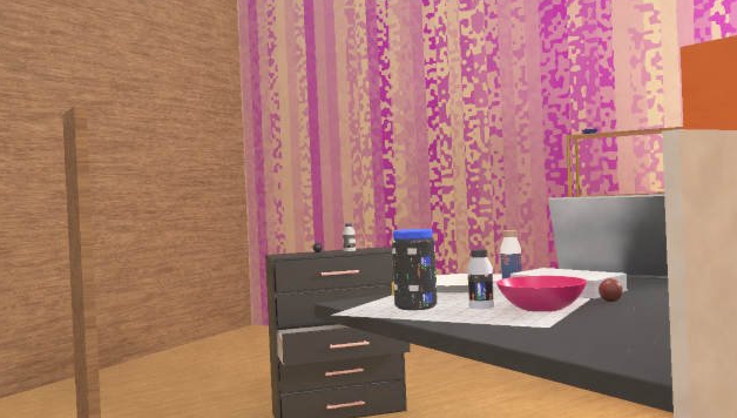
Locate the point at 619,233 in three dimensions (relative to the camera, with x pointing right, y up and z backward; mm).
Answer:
(552, -53, -1537)

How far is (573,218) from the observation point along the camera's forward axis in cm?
156.6

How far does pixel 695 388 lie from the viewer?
0.73 m

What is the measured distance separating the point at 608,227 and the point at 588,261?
4.04 inches

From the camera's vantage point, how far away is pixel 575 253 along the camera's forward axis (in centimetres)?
160.4

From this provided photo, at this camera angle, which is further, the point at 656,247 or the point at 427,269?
the point at 656,247

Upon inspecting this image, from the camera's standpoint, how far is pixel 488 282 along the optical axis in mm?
1277

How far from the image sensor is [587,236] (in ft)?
5.16

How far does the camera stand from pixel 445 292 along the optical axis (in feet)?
4.89

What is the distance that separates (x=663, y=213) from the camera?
1.47 meters

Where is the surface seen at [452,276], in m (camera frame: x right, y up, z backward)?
(0.194, -0.155, -1.618)

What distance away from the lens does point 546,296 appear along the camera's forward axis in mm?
1184

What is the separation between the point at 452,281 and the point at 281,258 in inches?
54.78

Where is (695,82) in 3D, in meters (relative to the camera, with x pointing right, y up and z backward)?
(1.237, 0.477, -2.624)

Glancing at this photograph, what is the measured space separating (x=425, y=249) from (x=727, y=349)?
605 mm

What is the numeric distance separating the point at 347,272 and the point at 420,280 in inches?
64.13

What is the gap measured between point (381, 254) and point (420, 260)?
1.69 metres

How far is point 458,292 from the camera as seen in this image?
4.858 feet

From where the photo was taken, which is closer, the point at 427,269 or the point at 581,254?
the point at 427,269

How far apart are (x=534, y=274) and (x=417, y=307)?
305 millimetres
